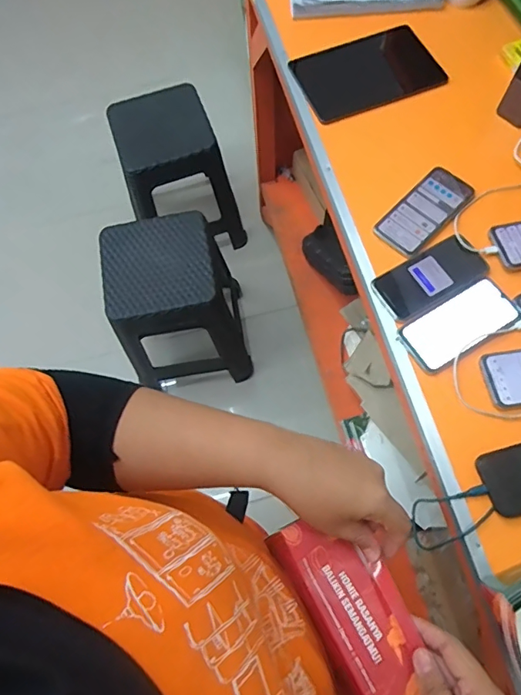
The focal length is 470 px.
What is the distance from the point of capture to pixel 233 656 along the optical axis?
0.848 ft

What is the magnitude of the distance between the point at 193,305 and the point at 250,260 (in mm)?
769

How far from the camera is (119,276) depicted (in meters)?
1.147

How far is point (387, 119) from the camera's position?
2.840 feet

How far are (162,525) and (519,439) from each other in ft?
1.698

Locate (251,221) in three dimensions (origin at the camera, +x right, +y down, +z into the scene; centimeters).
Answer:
(-3.3, -47.1, 176.5)

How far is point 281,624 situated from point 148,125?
53.36 inches

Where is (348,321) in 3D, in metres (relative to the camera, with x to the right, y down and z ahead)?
(0.246, -0.072, 1.315)

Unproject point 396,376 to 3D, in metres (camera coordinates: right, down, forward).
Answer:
(0.195, 0.041, 0.678)

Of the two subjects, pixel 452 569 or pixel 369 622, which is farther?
pixel 452 569

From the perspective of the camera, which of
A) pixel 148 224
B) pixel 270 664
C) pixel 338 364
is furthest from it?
pixel 338 364

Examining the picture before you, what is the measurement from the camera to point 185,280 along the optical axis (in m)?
1.143

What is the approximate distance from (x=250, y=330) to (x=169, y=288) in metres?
0.534

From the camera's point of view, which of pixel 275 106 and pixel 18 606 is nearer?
pixel 18 606

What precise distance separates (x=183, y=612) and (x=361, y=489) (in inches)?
7.22

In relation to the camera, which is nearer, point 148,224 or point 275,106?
point 148,224

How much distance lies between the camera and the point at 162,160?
134.0 cm

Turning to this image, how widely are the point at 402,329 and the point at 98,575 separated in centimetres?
55.0

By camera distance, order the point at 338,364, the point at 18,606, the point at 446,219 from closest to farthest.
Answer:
the point at 18,606
the point at 446,219
the point at 338,364

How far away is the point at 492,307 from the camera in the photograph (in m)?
0.686

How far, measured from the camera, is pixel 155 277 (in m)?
1.151

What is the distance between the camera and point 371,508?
0.385 m

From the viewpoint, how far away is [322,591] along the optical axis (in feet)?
1.334
